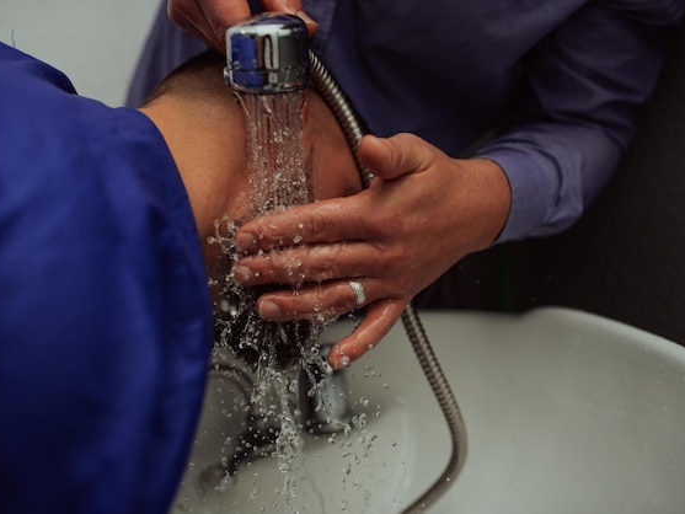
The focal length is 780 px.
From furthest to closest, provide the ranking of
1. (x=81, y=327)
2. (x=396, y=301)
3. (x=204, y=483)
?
(x=204, y=483) → (x=396, y=301) → (x=81, y=327)

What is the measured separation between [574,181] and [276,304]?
40 cm

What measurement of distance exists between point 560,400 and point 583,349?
0.07 m

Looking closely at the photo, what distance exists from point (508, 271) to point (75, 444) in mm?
747

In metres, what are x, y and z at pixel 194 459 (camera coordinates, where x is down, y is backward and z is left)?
(0.22, -0.85, 0.16)

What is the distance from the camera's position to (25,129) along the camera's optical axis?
0.41m

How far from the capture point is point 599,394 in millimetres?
871

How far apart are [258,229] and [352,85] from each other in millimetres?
258

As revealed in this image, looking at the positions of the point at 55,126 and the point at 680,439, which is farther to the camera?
the point at 680,439

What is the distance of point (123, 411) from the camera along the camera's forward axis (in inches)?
16.3

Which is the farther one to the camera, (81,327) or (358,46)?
(358,46)

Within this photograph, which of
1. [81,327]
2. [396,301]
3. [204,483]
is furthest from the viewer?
[204,483]

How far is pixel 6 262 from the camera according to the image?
1.25ft

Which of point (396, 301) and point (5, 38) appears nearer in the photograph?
point (396, 301)

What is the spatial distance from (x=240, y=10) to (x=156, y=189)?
0.66 feet

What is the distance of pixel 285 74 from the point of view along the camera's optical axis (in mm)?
544

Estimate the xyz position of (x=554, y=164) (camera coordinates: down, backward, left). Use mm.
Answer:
(-100, -843, -227)

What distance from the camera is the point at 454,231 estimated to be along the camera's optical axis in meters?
0.70

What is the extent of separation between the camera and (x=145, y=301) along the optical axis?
426 millimetres

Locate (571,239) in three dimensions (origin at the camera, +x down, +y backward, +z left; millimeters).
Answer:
(-23, -1006, -294)

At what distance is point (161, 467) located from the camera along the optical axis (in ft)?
1.44

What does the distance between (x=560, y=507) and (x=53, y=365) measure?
637mm

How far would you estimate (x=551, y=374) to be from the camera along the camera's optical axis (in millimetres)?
928
